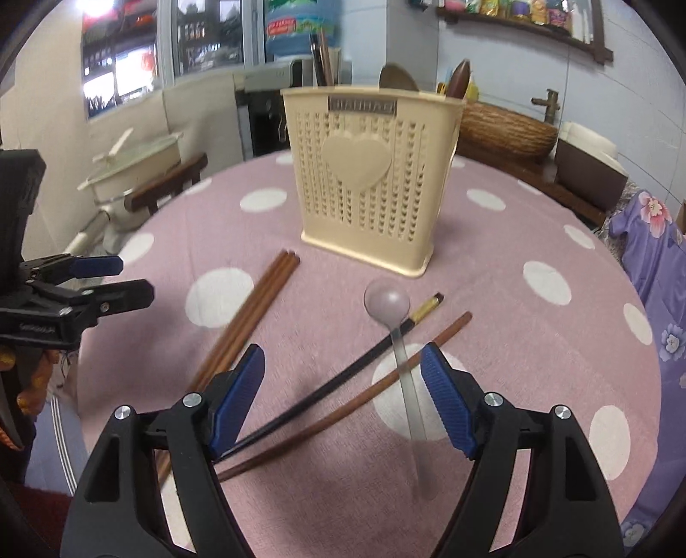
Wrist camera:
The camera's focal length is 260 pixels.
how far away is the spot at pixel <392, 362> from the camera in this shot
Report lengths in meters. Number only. 0.171
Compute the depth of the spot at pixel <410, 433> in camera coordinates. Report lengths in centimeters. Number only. 13.3
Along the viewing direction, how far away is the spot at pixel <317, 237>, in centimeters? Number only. 26.5
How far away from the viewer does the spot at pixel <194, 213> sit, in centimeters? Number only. 33.4
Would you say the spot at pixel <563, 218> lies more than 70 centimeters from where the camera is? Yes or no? no
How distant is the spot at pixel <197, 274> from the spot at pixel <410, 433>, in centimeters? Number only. 23.4
